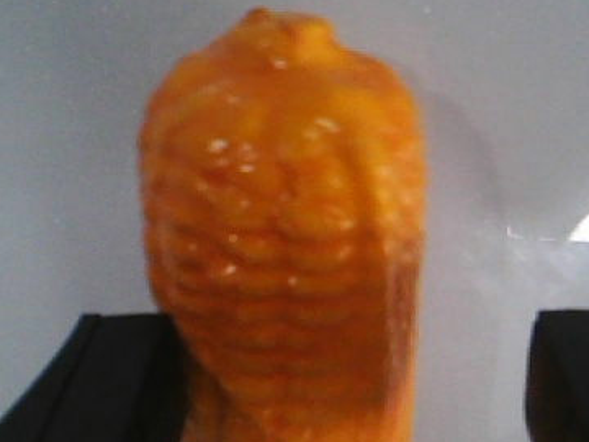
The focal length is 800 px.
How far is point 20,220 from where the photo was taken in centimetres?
16.7

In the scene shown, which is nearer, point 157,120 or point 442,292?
point 157,120

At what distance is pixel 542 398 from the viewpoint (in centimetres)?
10.7

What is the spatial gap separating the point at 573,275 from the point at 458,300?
0.87 inches

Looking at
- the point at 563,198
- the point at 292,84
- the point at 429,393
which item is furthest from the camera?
the point at 429,393

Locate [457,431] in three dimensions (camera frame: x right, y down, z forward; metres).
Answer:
(0.034, 0.043, 0.171)

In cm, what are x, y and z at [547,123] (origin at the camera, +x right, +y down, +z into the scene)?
(4.5, -1.7, 13.9)

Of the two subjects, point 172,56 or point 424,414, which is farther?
point 424,414

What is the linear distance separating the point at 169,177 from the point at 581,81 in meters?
0.074

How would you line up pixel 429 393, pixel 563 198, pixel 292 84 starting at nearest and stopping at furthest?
pixel 292 84 → pixel 563 198 → pixel 429 393

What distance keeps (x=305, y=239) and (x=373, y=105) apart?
2.0cm

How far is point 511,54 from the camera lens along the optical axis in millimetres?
135

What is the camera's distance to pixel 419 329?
0.531 feet

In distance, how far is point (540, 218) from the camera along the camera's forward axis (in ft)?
0.483

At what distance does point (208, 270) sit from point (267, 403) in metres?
0.022

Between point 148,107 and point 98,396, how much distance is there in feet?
0.134

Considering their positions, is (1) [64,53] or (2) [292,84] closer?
(2) [292,84]

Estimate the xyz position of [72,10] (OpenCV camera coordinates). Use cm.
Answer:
(-4.0, -3.8, 14.6)

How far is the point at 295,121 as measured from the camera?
0.102 m

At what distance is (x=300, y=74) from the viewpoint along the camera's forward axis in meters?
0.105

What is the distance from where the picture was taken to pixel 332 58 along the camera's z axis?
10.8 cm

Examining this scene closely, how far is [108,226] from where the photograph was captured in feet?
0.538
